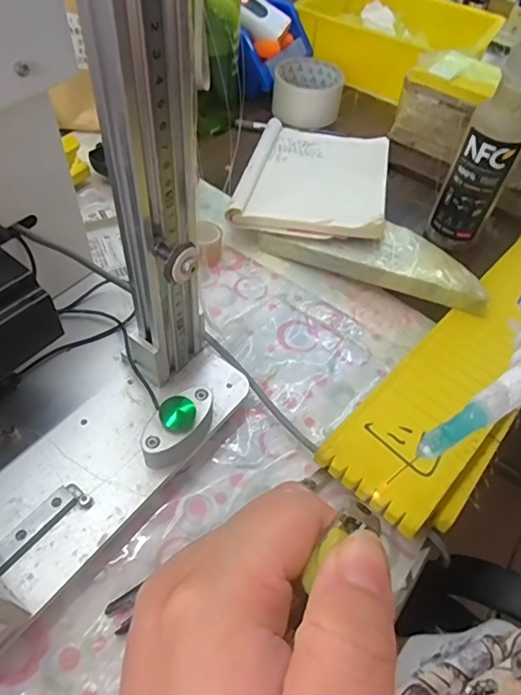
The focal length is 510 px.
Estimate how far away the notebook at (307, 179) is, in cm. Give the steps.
Opposite edges: (235, 190), (385, 210)
Physical size ≈ 15.6 cm
Size in pixels = √((385 − 235)² + (210 − 190)²) = 151 px
Distance from the camera = focal length × physical size / size in pixels = 510 × 15.6 / 151 = 52.7 cm
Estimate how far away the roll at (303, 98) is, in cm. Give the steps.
Opposite edges: (309, 57), (309, 130)
Physical size ≈ 8.9 cm
Size in pixels = 130 − 57 = 73 px
Distance from the camera = focal length × physical size / size in pixels = 510 × 8.9 / 73 = 62.2 cm
